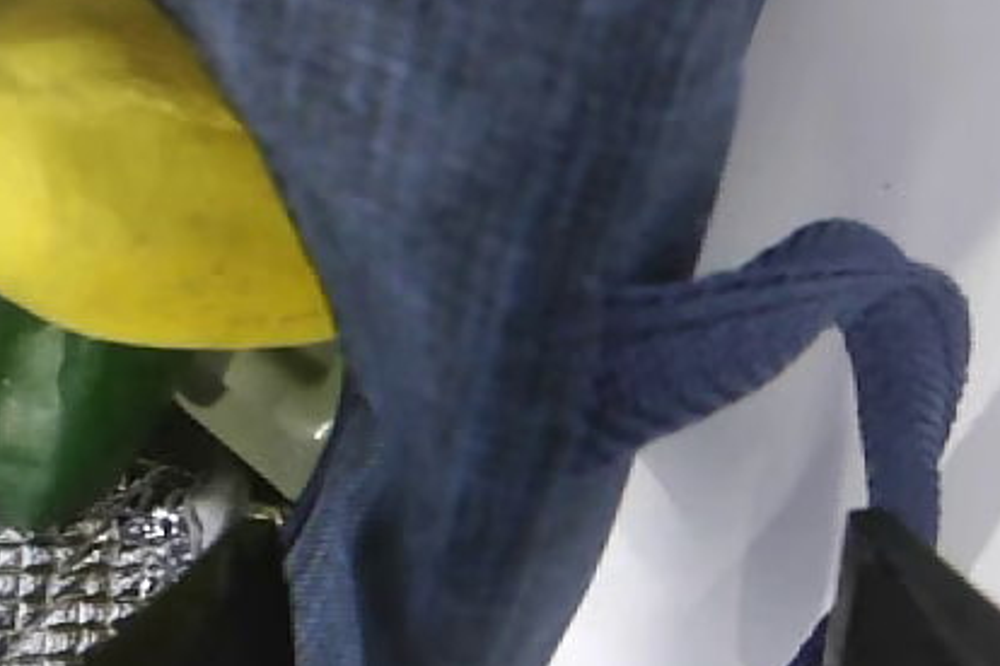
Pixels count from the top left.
**Move the jaws to point at the yellow lemon: how far each way?**
left 1.9 inches, up 1.4 inches

**Moving forward 0.72 inches along where it's aimed, does the hand stay short of the yellow lemon? Reply YES or NO.**
YES

